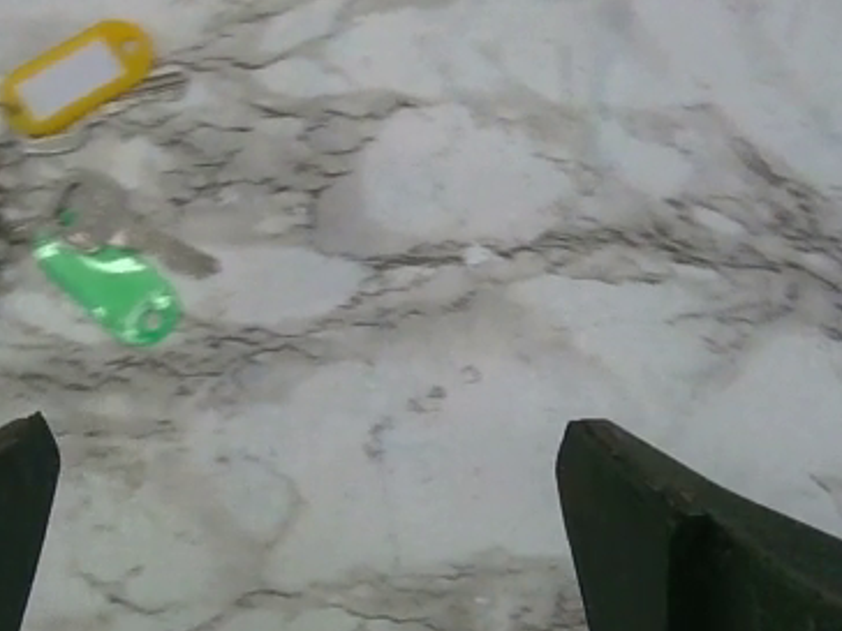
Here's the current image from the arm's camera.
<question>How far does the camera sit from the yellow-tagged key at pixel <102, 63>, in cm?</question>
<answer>about 27.5 cm</answer>
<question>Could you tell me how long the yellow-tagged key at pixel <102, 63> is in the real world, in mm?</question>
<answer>about 48 mm</answer>
